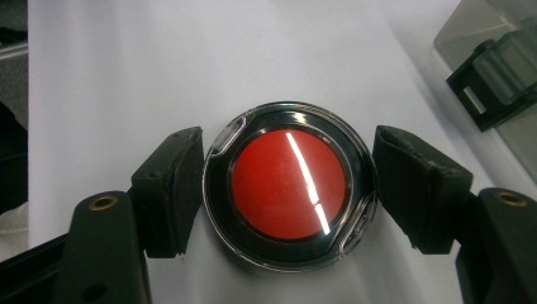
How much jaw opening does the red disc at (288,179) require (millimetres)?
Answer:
36 millimetres
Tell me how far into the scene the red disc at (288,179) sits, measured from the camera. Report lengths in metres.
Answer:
0.089 metres
